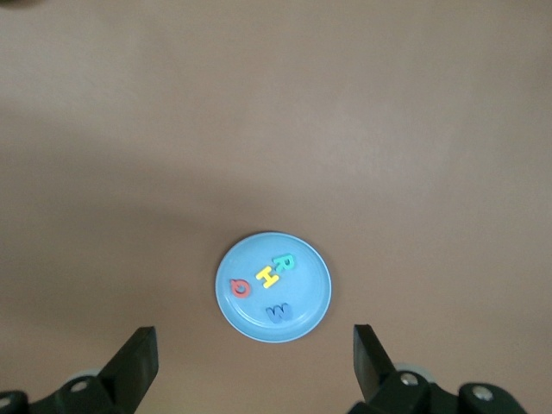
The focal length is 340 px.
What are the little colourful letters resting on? The letters are resting on a round blue plate.
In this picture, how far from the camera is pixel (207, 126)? 0.555 m
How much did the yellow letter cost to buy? I can't tell from the photo what the yellow letter cost.
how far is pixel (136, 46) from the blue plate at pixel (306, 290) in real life 0.498 m
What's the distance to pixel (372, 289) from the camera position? 0.581 m
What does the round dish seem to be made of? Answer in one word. Plastic
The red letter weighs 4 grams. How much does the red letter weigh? The red letter weighs 4 grams.
